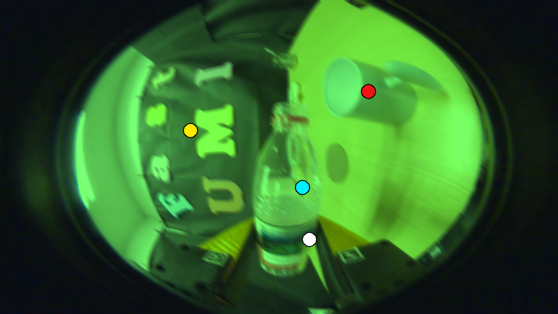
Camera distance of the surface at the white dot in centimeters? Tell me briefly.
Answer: The camera is 11.1cm from the surface at the white dot.
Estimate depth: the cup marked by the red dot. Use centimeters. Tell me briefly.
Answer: About 10.3cm.
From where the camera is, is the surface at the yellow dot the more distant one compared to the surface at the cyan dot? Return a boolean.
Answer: true
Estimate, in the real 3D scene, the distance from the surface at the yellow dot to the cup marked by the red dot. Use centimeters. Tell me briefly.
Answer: Somewhere around 100.7cm.
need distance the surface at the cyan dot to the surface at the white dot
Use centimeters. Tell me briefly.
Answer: Close to 6.1cm.
